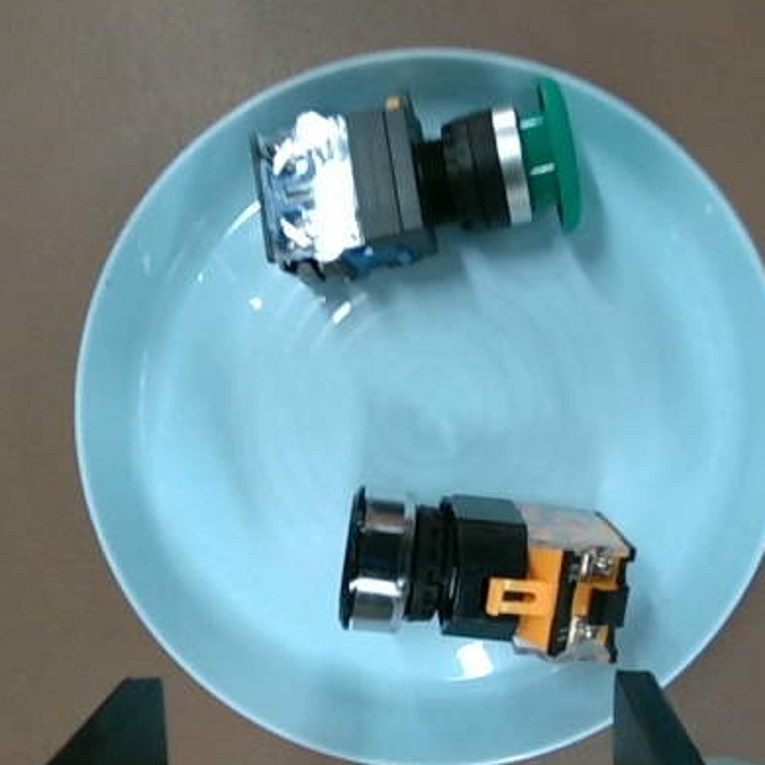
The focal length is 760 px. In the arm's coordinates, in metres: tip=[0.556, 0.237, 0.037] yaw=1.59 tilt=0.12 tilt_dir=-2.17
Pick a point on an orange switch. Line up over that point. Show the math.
Orange switch: pixel (485, 579)
Going straight down, the gripper lands at: (419, 627)
Error right in the image ~ 0.020 m
Error up in the image ~ 0.023 m
Image right, in the arm's axes = (cos(yaw), sin(yaw)) = (cos(1.59), sin(1.59)) = (-0.019, 1.000)
Image up, in the arm's axes = (-sin(yaw), cos(yaw)) = (-1.000, -0.019)
Move = error right * image right + error up * image up = 0.020 * (-0.019, 1.000) + 0.023 * (-1.000, -0.019) = (-0.023, 0.020) m
New position = tip + move = (0.556, 0.237) + (-0.023, 0.020) = (0.533, 0.257) m
Distance to move = sqrt((-0.023)**2 + 0.020**2) = 0.030 m
Lined up to begin with (within 0.02 m)? 0.030 >= 0.02, so no
